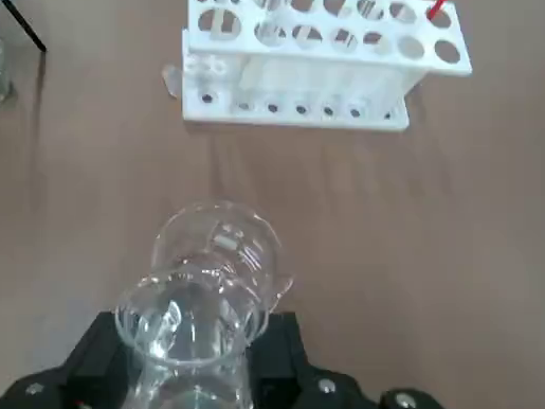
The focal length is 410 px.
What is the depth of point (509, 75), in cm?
45.2
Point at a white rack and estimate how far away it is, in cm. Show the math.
Pixel: (342, 63)
Edges: (183, 45), (471, 68)
Span in pixels = sqrt((471 - 183)**2 + (68 - 45)**2) = 289 px
Actual span ~ 22.4 cm
Depth = focal length * actual span / span in pixels = 410 * 22.4 / 289 = 31.8 cm
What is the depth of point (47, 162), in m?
0.34
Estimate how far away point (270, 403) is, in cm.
11.0
